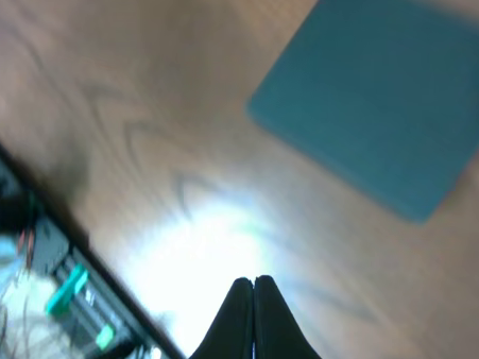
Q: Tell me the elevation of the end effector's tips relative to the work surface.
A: The tips are 12.8 in up.
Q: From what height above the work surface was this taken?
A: It's 16.5 in up.
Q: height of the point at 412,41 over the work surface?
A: It's 3.4 in up.
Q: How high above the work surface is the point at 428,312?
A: It's 0.0 in up.
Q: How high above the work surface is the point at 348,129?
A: It's 3.4 in up.
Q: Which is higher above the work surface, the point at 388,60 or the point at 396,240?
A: The point at 388,60 is higher.
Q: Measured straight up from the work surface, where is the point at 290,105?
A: Its height is 3.5 in.
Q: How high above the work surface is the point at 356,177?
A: Its height is 3.4 in.
